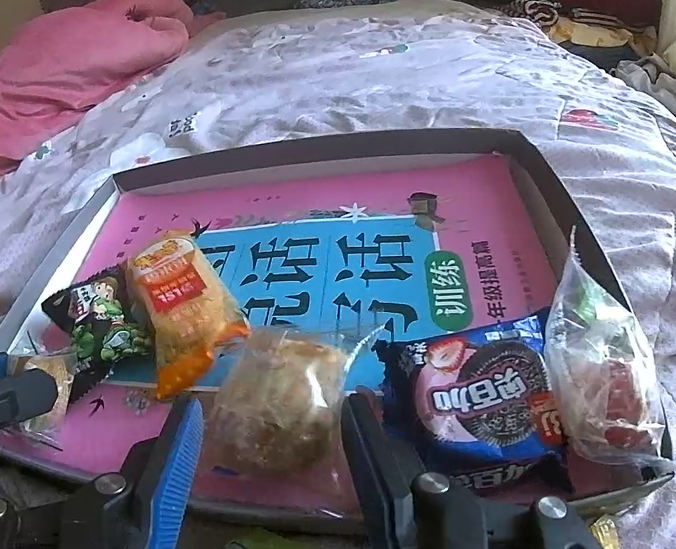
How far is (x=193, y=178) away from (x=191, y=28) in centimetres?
131.7

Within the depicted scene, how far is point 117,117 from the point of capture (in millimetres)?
523

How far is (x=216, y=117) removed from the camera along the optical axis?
42.3cm

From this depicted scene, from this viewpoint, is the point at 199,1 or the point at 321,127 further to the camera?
the point at 199,1

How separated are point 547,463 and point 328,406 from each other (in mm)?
74

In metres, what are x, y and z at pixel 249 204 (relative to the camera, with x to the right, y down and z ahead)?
(-0.058, -0.047, 0.266)

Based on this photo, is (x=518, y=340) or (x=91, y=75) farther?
(x=91, y=75)

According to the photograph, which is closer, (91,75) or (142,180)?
(142,180)

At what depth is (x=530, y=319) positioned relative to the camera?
0.143 m

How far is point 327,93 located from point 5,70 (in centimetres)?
56.9

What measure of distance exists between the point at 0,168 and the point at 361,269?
65.6cm

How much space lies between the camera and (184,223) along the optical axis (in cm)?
26.1

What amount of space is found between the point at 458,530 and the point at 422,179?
0.737ft

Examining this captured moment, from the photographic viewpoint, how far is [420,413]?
0.389 ft

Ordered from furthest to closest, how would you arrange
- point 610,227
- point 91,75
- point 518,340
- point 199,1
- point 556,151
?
point 199,1 → point 91,75 → point 556,151 → point 610,227 → point 518,340

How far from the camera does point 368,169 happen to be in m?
0.270

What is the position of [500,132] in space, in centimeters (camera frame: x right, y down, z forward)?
(10.9, -9.3, 24.3)

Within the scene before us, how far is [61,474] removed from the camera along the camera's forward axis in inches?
4.26

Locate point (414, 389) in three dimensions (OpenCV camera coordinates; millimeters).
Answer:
(25, 36, 125)

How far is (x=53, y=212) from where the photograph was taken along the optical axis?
0.974ft

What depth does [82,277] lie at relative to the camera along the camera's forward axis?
231mm

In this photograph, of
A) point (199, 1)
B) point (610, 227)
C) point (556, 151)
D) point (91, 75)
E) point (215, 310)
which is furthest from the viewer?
point (199, 1)

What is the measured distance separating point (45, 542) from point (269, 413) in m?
0.082
